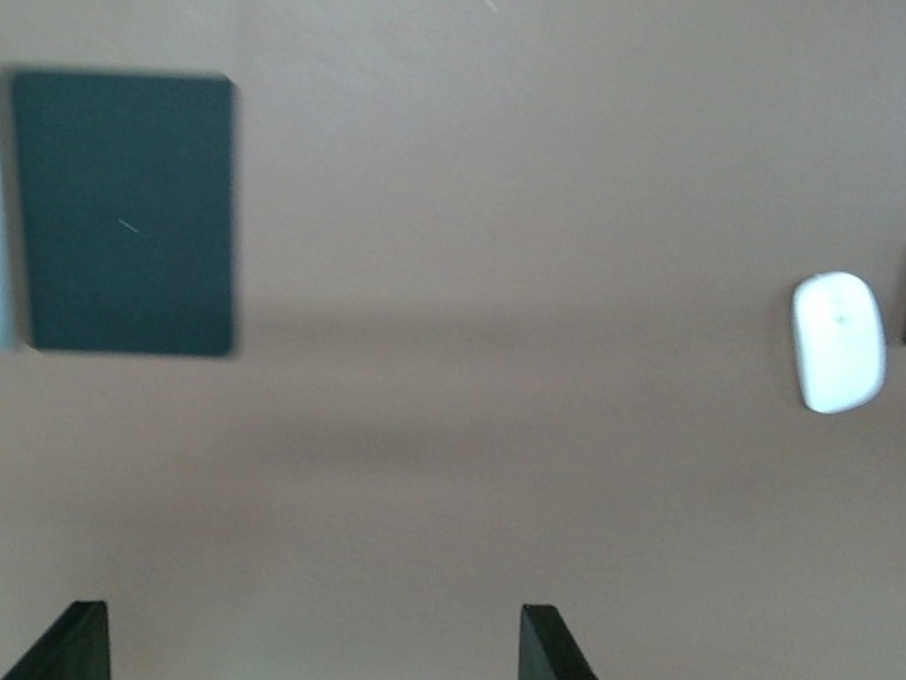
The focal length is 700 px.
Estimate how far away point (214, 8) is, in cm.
47.7
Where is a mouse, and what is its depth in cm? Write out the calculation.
Location: (838, 340)
Endpoints: (795, 347), (883, 335)
Apparent size = √((883 - 795)² + (347 - 335)²) = 89 px
True size ≈ 6.7 cm
Distance = focal length × true size / apparent size = 700 × 6.7 / 89 = 52.7 cm
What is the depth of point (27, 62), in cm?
48.4
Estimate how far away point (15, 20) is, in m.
0.476
